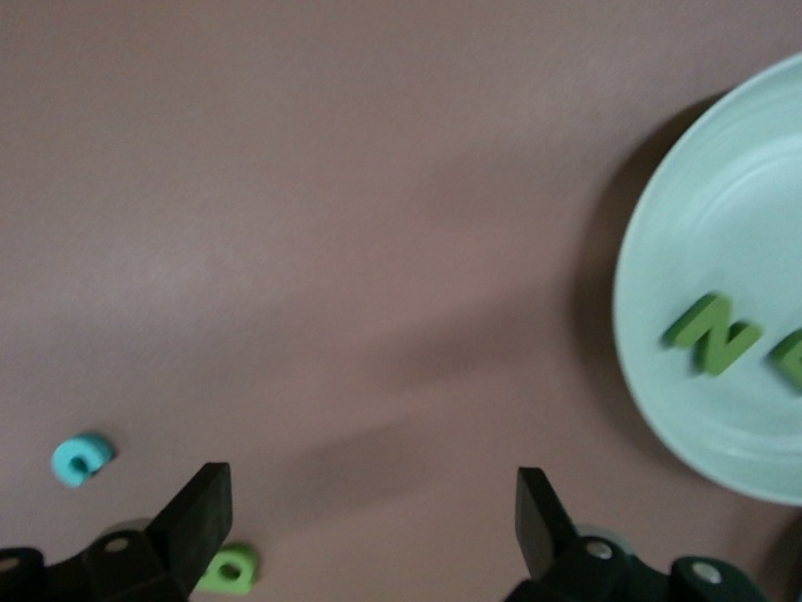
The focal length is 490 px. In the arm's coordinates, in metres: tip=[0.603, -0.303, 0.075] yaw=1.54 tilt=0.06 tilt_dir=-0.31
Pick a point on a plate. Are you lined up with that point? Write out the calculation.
Plate: pixel (714, 228)
Spot straight below the gripper: (386, 408)
Gap right in the picture ~ 0.152 m
Gap up in the picture ~ 0.086 m
Picture right, in the arm's axes = (cos(yaw), sin(yaw)) = (cos(1.54), sin(1.54)) = (0.031, 1.000)
Picture up, in the arm's axes = (-sin(yaw), cos(yaw)) = (-1.000, 0.031)
Move = gap right * picture right + gap up * picture up = 0.152 * (0.031, 1.000) + 0.086 * (-1.000, 0.031) = (-0.081, 0.155) m
Target = tip + move = (0.603, -0.303) + (-0.081, 0.155) = (0.522, -0.148) m
Distance to move = sqrt((-0.081)**2 + 0.155**2) = 0.175 m
Lined up (within 0.02 m)? 0.175 >= 0.02, so no
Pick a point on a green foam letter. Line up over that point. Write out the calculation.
Green foam letter: pixel (703, 326)
Spot straight below the gripper: (386, 408)
Gap right in the picture ~ 0.149 m
Gap up in the picture ~ 0.042 m
Picture right, in the arm's axes = (cos(yaw), sin(yaw)) = (cos(1.54), sin(1.54)) = (0.031, 1.000)
Picture up, in the arm's axes = (-sin(yaw), cos(yaw)) = (-1.000, 0.031)
Move = gap right * picture right + gap up * picture up = 0.149 * (0.031, 1.000) + 0.042 * (-1.000, 0.031) = (-0.037, 0.150) m
Target = tip + move = (0.603, -0.303) + (-0.037, 0.150) = (0.566, -0.153) m
Distance to move = sqrt((-0.037)**2 + 0.150**2) = 0.154 m
Lined up to begin with (within 0.02 m)? 0.154 >= 0.02, so no
